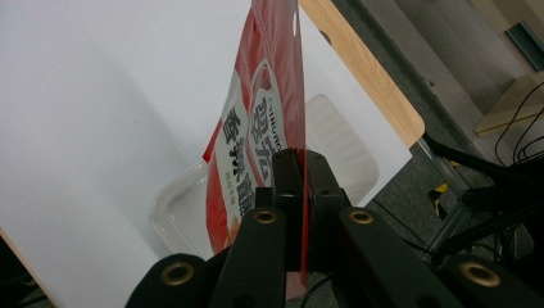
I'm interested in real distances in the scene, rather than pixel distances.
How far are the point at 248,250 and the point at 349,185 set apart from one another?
0.32m

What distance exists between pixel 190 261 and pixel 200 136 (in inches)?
12.52

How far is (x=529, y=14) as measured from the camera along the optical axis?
3.369ft

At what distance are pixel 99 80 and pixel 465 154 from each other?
134.9cm

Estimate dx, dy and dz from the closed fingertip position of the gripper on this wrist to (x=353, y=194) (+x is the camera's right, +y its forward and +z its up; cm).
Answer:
(9.3, 23.2, -4.1)

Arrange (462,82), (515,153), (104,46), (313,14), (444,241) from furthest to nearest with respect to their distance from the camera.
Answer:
(462,82) → (515,153) → (444,241) → (313,14) → (104,46)

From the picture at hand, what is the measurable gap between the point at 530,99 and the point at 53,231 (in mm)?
1631

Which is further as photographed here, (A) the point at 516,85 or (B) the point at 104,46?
(A) the point at 516,85

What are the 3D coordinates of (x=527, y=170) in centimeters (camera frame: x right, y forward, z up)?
(96.4, 103.6, -5.8)

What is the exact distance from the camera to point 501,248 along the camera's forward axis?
49.64 inches

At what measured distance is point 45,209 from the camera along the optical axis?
0.966ft

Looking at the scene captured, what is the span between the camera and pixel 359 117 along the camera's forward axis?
45.3 centimetres

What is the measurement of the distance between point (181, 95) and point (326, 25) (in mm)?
303

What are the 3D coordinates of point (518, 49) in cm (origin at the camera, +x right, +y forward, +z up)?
(99.1, 110.5, 42.0)

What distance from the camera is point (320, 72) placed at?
0.45 m

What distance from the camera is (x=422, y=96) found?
1369 mm

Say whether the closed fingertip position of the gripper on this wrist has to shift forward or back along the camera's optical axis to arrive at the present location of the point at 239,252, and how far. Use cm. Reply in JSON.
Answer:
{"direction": "back", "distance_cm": 5.2}

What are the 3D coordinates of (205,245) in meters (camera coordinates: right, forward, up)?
(-0.079, 0.336, -0.110)

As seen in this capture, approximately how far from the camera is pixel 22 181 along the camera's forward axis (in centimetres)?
29.4

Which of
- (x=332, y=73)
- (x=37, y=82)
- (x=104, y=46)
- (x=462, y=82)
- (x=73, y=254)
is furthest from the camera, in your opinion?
(x=462, y=82)

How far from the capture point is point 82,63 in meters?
0.34

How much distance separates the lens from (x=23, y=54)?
32.3 centimetres

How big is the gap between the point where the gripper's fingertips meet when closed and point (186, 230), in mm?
260

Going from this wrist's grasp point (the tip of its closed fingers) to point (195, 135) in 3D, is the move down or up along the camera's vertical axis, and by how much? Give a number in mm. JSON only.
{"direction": "up", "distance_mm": 33}

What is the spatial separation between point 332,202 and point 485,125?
1.67 m

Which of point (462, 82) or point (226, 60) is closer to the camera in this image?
point (226, 60)

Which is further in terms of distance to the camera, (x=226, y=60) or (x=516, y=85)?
(x=516, y=85)
